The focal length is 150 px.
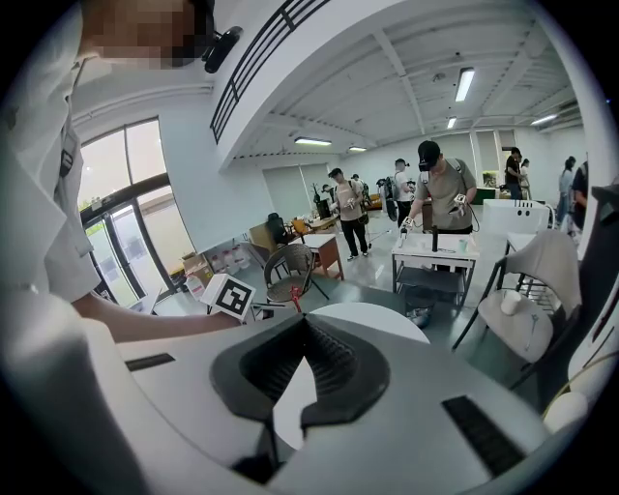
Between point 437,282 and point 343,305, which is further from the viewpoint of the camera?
point 437,282

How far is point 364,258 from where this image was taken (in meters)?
2.720

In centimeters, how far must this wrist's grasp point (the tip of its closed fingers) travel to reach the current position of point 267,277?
137.5

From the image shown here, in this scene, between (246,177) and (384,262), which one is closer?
(384,262)

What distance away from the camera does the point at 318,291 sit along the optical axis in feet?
5.727

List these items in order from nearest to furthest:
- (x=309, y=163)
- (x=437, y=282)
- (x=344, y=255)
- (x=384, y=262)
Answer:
(x=437, y=282), (x=384, y=262), (x=344, y=255), (x=309, y=163)

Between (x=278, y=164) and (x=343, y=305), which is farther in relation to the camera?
(x=278, y=164)

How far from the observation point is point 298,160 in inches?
195.84

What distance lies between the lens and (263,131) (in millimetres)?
2606

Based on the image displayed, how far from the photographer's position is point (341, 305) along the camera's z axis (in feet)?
1.873

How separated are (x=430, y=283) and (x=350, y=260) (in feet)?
5.701

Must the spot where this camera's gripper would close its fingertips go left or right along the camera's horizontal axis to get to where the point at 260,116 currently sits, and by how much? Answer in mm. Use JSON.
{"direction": "left", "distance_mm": 638}

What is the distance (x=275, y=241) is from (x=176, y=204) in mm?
2769

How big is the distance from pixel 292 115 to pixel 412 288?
127.86 inches

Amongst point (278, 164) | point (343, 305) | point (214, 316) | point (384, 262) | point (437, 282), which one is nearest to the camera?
point (214, 316)

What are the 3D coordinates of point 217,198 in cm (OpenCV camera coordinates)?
(-228.7, -117.7, 332.4)

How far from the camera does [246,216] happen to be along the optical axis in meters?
3.860

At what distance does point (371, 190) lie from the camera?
5301 millimetres

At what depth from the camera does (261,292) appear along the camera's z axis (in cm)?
223.9

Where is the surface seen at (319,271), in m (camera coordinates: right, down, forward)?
(0.219, 0.447, 2.426)

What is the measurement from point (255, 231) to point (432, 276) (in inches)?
151.77

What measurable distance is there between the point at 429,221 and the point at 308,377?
3.576 m

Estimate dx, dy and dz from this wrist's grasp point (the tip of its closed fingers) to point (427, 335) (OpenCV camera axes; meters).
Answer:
(0.944, 0.653, 0.721)

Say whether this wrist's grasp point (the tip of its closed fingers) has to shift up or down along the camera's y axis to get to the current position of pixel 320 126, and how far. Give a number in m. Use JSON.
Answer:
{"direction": "up", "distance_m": 2.801}

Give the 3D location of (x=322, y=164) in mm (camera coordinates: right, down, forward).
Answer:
(662, -3315, 5621)

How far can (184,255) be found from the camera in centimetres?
281.8

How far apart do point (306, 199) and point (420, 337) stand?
553.1 centimetres
